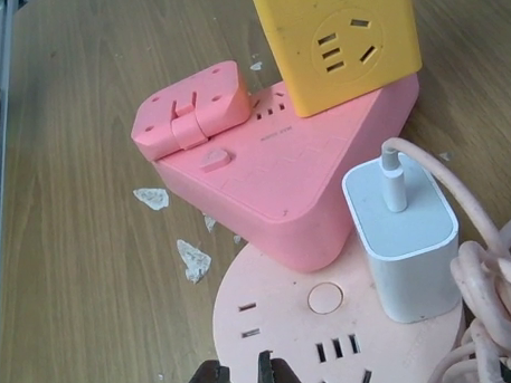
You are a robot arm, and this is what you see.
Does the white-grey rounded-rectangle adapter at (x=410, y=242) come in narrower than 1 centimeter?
No
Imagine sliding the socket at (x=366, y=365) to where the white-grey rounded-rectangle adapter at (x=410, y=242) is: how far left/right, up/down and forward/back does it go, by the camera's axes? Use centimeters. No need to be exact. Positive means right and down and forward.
[+1, -4, -3]
